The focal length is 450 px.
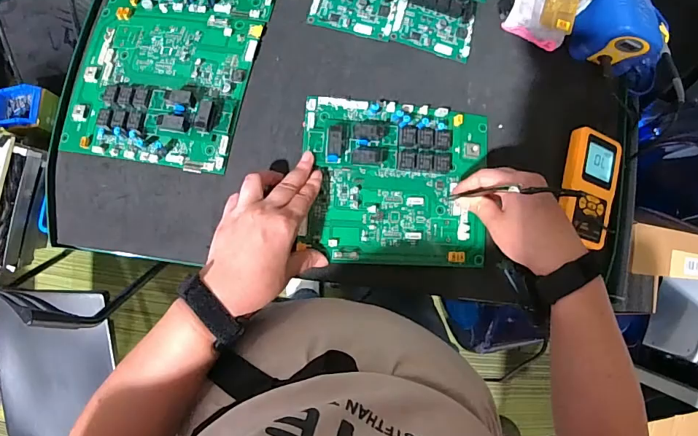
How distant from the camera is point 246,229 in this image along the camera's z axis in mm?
375

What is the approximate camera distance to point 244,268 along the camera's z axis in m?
0.359

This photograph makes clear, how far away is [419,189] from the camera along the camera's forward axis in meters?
0.475

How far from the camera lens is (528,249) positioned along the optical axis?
13.82 inches

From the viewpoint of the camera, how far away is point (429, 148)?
0.467 m

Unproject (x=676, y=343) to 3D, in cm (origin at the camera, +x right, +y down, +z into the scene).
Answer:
(89.5, 32.4, 95.3)

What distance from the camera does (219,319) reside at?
13.44 inches

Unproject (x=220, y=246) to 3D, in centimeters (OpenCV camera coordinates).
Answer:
(-11.0, 2.2, 37.3)

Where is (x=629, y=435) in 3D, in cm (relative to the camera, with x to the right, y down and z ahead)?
(24.4, 18.7, 30.2)

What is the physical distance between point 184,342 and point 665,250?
70.6cm

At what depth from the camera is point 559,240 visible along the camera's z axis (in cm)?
33.9

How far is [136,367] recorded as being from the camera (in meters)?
0.314

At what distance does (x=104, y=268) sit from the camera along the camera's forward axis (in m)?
1.234

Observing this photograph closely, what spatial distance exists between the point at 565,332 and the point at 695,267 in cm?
52.0
